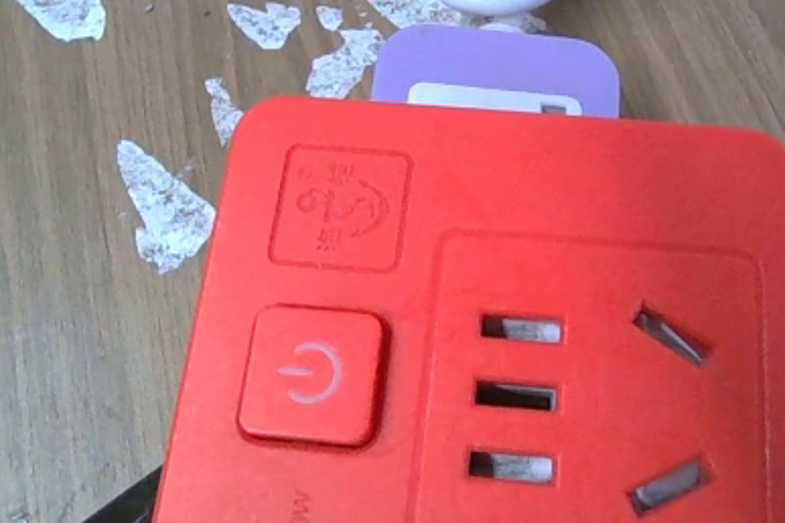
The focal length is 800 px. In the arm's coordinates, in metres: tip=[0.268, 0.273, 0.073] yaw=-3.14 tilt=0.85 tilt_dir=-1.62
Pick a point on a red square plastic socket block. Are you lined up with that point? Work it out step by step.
Red square plastic socket block: pixel (491, 463)
Spot straight below the gripper: (478, 496)
Error right in the image ≈ 0.000 m
Error up in the image ≈ 0.001 m
Image right, in the arm's axes = (cos(yaw), sin(yaw)) = (cos(-3.14), sin(-3.14)) = (-1.000, -0.002)
Image up, in the arm's axes = (-sin(yaw), cos(yaw)) = (0.002, -1.000)
Move = error right * image right + error up * image up = 0.000 * (-1.000, -0.002) + 0.001 * (0.002, -1.000) = (0.000, -0.001) m
New position = tip + move = (0.268, 0.273) + (0.000, -0.001) = (0.268, 0.272) m
Length of the move = sqrt(0.000^2 + (-0.001)^2) = 0.001 m
Lined up (within 0.02 m)? 0.001 < 0.02, so yes
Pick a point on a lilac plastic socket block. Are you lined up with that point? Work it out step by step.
Lilac plastic socket block: pixel (433, 63)
Spot straight below the gripper: (478, 496)
Error right in the image ≈ -0.007 m
Error up in the image ≈ 0.084 m
Image right, in the arm's axes = (cos(yaw), sin(yaw)) = (cos(-3.14), sin(-3.14)) = (-1.000, -0.002)
Image up, in the arm's axes = (-sin(yaw), cos(yaw)) = (0.002, -1.000)
Move = error right * image right + error up * image up = -0.007 * (-1.000, -0.002) + 0.084 * (0.002, -1.000) = (0.007, -0.084) m
New position = tip + move = (0.268, 0.273) + (0.007, -0.084) = (0.275, 0.189) m
Length of the move = sqrt(0.007^2 + (-0.084)^2) = 0.084 m
Lined up (within 0.02 m)? 0.084 >= 0.02, so no
